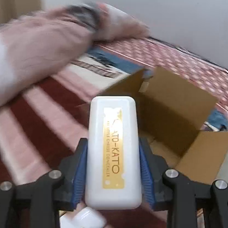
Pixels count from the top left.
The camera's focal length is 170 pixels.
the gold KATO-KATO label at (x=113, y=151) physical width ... 1.3 cm.
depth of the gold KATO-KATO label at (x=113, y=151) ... 10.7 cm.
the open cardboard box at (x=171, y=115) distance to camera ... 34.0 cm.
